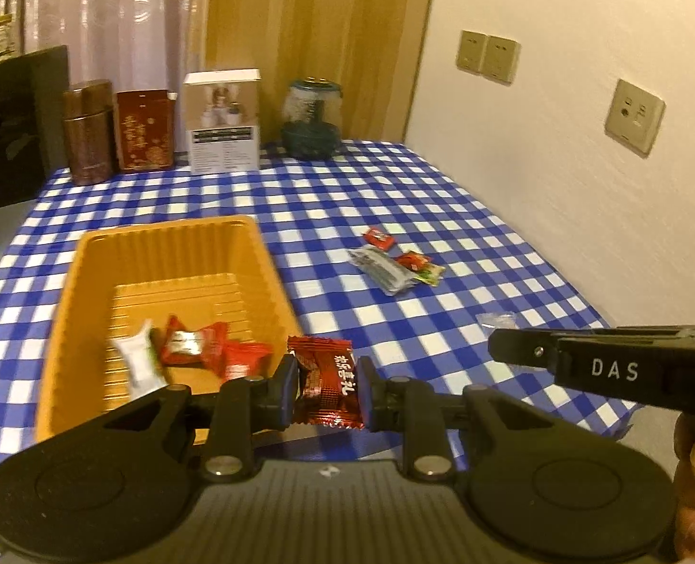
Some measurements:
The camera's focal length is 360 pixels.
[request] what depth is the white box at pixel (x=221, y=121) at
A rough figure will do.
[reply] The depth is 561mm.
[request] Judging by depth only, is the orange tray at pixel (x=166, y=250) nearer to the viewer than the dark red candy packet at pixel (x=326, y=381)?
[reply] No
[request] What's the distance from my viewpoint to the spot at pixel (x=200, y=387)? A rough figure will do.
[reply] About 289mm from the camera.
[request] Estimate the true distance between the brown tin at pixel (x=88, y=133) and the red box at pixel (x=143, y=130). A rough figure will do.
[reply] They're about 113mm apart.
